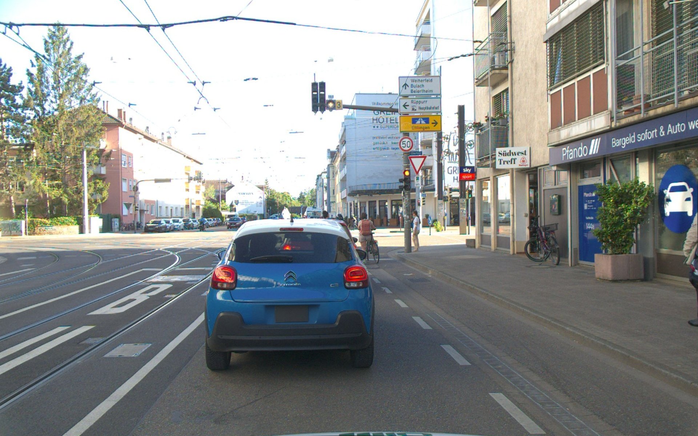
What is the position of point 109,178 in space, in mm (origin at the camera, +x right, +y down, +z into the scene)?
(-28545, -4047, 68504)

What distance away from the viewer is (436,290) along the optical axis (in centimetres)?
1225

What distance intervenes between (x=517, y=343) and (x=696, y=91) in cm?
533

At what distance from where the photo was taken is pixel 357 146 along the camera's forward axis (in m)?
74.0

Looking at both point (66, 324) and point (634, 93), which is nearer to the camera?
point (66, 324)

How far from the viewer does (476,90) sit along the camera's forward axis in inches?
914

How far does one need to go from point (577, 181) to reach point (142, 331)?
1112 cm

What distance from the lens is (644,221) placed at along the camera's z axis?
11734 mm

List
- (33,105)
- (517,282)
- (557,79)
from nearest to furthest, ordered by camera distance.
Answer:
1. (517,282)
2. (557,79)
3. (33,105)

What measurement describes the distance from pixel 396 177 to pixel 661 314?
6693cm

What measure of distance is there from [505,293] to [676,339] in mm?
3967

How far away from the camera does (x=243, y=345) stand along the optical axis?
5.42 meters

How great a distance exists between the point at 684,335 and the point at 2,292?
12.4 m

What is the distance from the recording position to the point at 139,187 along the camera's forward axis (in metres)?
75.5

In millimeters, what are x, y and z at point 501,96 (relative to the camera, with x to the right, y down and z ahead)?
(5201, -3978, 20750)

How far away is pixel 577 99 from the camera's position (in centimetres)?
1333

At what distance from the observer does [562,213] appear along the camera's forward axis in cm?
1573

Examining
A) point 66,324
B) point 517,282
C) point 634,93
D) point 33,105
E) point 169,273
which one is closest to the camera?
point 66,324

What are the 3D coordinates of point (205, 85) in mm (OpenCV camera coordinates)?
(-4625, -3805, 18178)

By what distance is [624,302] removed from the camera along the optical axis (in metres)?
8.93

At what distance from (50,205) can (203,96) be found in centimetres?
4827

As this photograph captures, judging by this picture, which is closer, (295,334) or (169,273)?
(295,334)

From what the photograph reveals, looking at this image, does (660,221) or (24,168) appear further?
(24,168)
